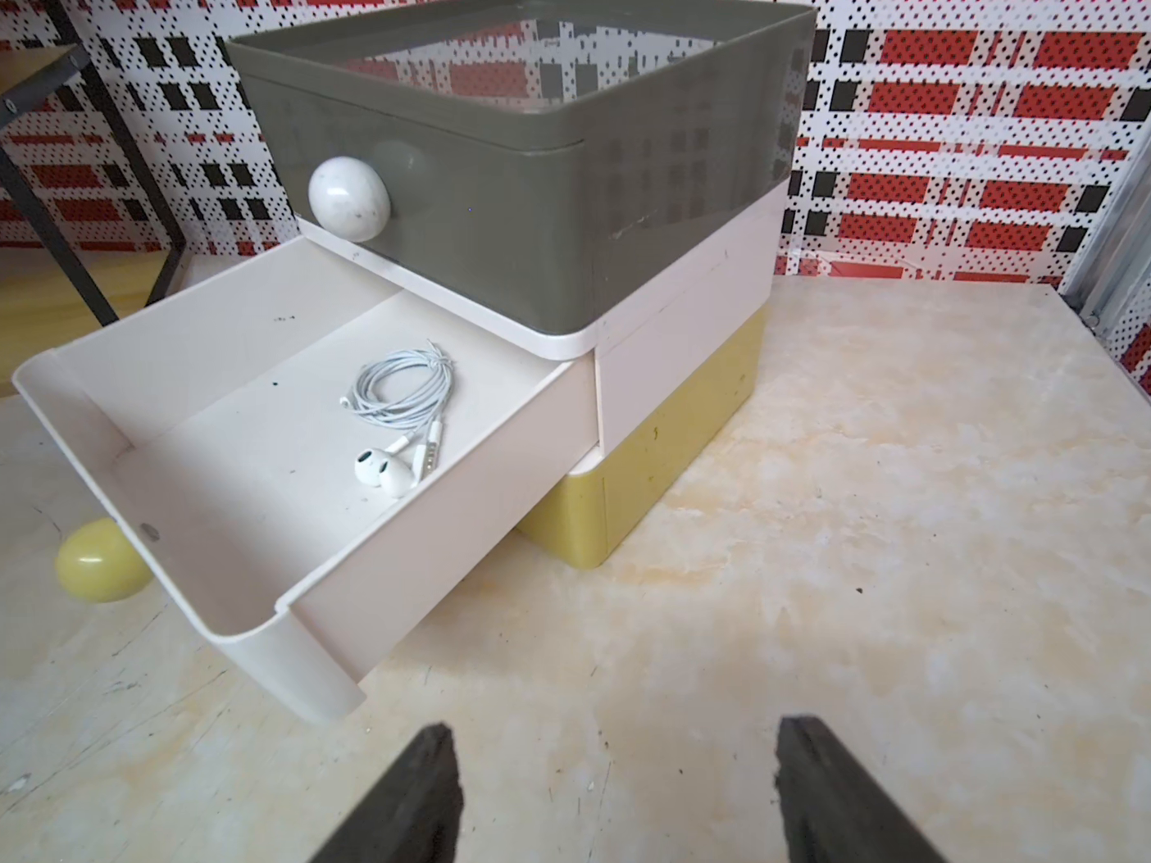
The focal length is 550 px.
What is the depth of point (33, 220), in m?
0.37
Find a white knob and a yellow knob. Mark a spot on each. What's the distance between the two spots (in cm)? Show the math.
White knob: at (349, 197), depth ≈ 21.2 cm
Yellow knob: at (103, 570), depth ≈ 19.7 cm
Gap in the image plane ≈ 15.4 cm
Depth gap = 21.2 - 19.7 = 1.5 cm
Straight-line distance = sqrt(gap in the image plane^2 + depth gap^2) = sqrt(15.4^2 + 1.5^2) = 15.5 cm
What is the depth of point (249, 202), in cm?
58.2
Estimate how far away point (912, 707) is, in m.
0.26
